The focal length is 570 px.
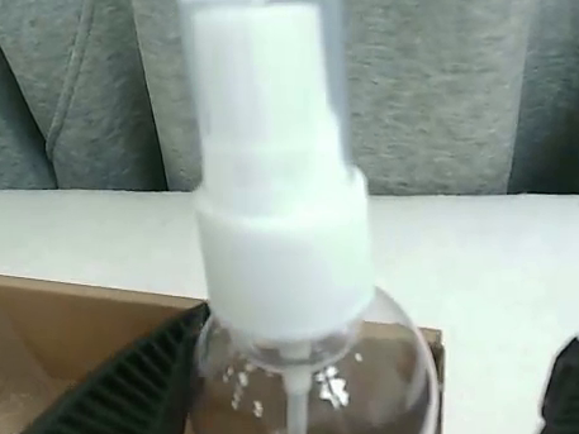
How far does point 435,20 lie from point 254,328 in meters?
0.190

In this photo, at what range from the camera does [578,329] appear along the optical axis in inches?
8.93

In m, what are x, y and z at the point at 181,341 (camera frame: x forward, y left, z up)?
(0.109, 0.021, -0.024)

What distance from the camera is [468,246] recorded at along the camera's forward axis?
269 millimetres

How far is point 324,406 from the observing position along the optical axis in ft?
0.327

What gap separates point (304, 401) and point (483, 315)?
0.158 metres

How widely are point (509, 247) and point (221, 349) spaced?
0.649 ft

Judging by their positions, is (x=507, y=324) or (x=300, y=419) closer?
(x=300, y=419)

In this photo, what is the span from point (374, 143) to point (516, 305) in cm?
10.0

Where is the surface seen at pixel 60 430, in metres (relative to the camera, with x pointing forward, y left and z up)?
(0.083, 0.034, -0.032)

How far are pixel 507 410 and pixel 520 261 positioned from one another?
0.076 m

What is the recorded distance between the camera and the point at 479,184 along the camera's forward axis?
30.3 centimetres

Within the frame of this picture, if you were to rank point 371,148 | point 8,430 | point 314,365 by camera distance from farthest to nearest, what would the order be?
point 371,148 → point 8,430 → point 314,365

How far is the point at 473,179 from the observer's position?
30.1 centimetres

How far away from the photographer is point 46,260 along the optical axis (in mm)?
298

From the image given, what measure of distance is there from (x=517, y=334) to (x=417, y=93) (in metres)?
0.114

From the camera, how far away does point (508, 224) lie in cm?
27.8

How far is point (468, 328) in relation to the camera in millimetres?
234

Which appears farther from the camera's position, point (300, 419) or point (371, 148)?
point (371, 148)

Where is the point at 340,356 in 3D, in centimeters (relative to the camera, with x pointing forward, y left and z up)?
(10.0, -0.9, -2.4)

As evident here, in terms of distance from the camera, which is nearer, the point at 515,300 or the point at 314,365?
the point at 314,365

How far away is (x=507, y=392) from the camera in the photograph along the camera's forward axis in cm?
21.1

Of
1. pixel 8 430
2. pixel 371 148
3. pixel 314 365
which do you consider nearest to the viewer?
pixel 314 365
